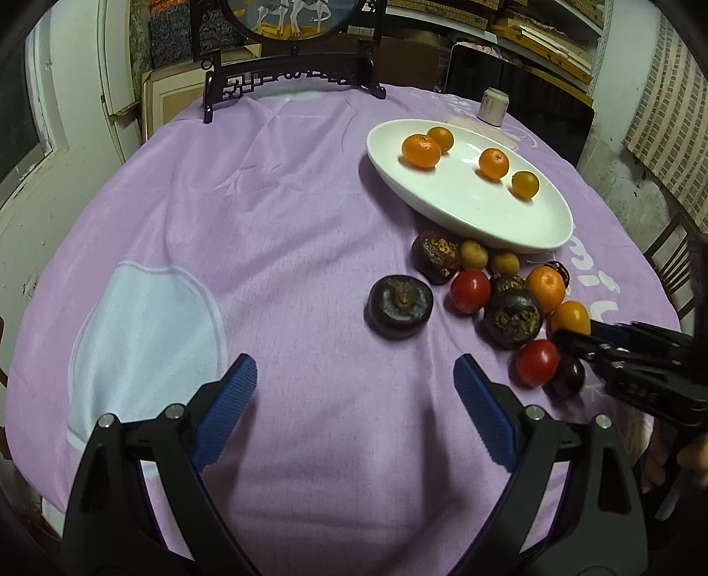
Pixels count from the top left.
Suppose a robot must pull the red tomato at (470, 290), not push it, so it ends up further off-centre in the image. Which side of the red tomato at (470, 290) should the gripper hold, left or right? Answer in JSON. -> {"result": "right"}
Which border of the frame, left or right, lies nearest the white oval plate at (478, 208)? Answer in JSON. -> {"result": "right"}
